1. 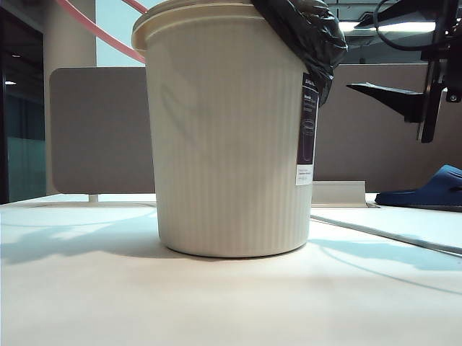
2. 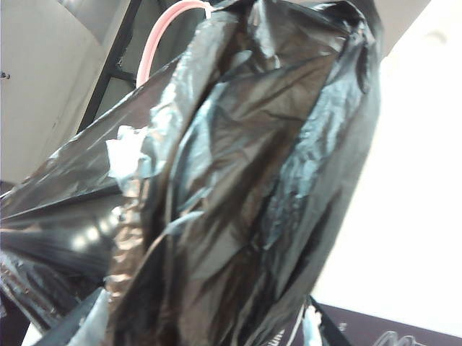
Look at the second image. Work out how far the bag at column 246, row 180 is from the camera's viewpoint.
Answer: Approximately 12.3 cm.
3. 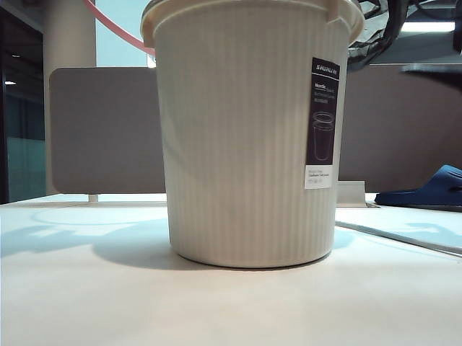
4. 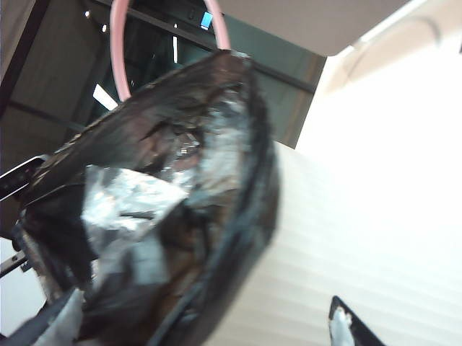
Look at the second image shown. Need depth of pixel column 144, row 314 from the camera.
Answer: Approximately 12.3 cm.
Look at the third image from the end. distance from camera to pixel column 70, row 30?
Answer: Approximately 262.1 cm.
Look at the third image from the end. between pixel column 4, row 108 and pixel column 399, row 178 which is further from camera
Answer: Pixel column 4, row 108.
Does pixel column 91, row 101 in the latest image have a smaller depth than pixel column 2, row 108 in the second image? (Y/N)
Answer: N.
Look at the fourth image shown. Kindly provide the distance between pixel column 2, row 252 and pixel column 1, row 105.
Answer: Approximately 211.3 cm.
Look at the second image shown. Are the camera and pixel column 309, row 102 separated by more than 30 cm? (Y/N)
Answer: N.
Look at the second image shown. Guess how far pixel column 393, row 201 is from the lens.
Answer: Approximately 50.7 cm.
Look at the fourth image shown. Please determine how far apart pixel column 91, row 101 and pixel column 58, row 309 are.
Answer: Approximately 326.2 cm.
